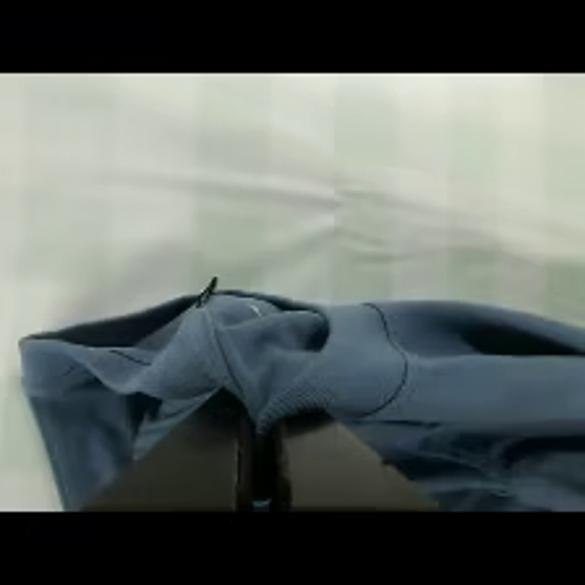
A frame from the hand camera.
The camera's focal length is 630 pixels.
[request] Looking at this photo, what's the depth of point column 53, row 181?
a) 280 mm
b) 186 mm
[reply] a) 280 mm
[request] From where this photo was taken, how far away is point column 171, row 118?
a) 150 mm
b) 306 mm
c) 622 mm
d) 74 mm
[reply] b) 306 mm
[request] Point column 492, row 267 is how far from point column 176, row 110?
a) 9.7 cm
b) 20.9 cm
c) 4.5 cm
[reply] b) 20.9 cm
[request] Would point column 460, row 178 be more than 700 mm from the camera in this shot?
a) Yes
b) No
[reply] b) No
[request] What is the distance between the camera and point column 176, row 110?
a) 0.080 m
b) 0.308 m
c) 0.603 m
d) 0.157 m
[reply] b) 0.308 m
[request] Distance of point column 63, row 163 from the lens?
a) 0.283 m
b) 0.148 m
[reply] a) 0.283 m
